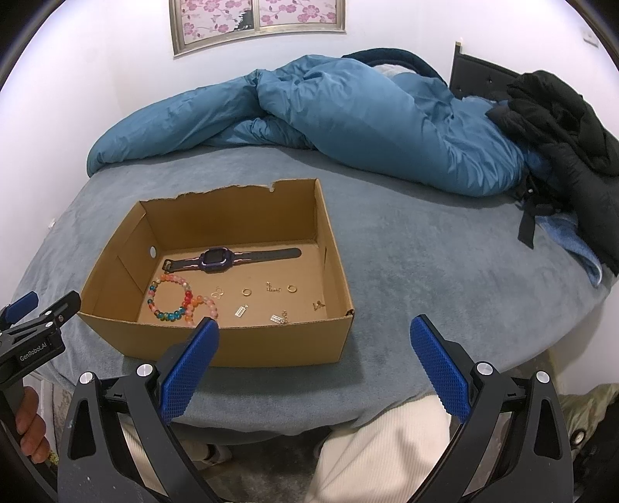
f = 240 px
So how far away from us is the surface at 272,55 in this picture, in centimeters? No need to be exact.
133 cm
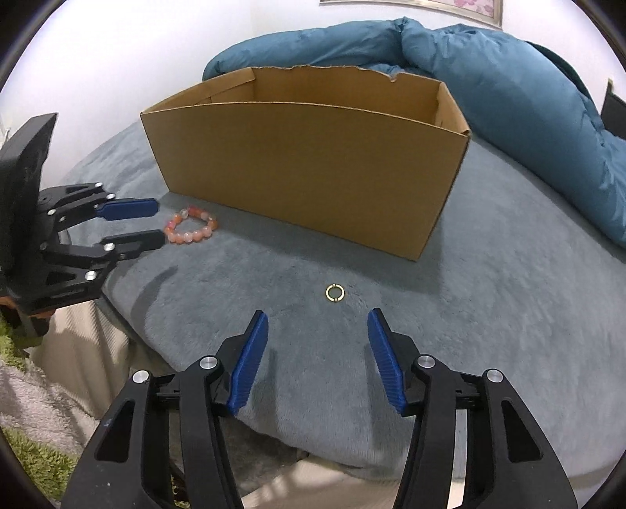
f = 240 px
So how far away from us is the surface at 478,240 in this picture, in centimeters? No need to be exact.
20 cm
